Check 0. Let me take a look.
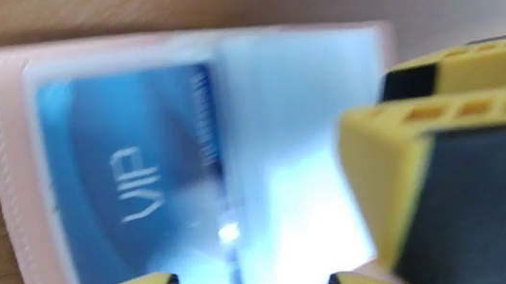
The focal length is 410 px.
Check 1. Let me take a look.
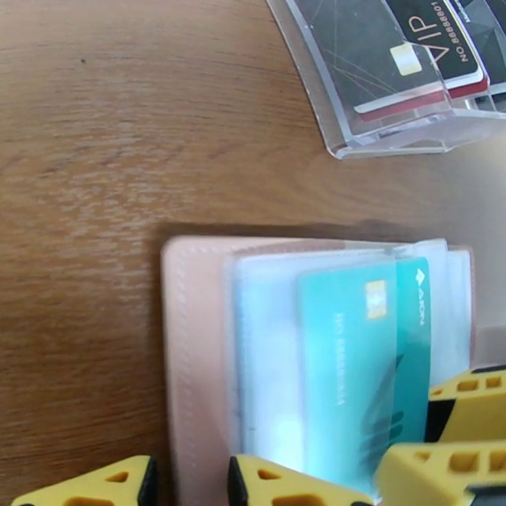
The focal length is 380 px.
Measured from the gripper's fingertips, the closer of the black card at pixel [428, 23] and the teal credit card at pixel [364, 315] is the teal credit card.
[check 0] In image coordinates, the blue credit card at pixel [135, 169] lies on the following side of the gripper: left.
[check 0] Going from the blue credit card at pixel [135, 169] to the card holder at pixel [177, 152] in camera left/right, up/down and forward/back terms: 1.1 centimetres right, 0.4 centimetres up and 0.7 centimetres forward.
